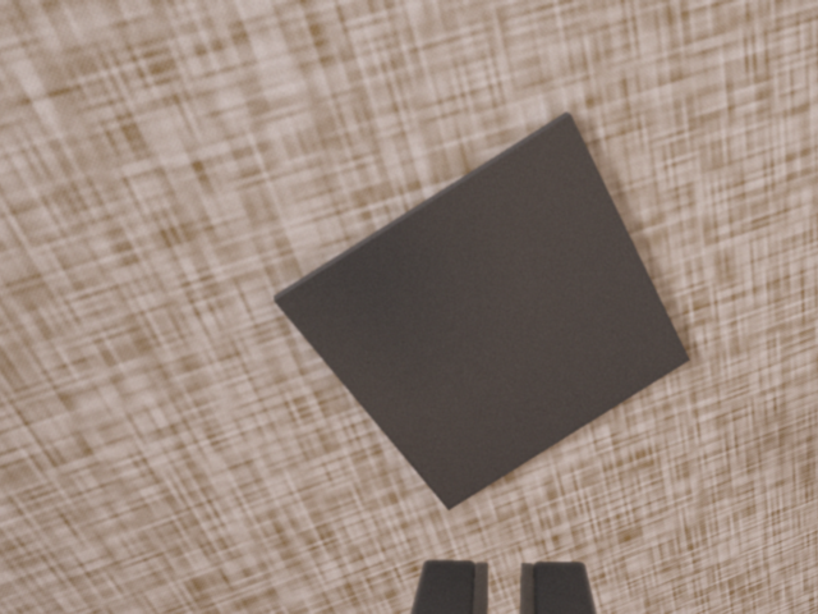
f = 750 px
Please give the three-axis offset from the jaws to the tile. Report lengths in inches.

0.1 in to the left, 1.2 in up, 2.0 in forward

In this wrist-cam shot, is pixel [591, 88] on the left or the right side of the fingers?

Right

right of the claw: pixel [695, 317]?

Yep

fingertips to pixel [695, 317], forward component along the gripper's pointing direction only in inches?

About 2.6 in

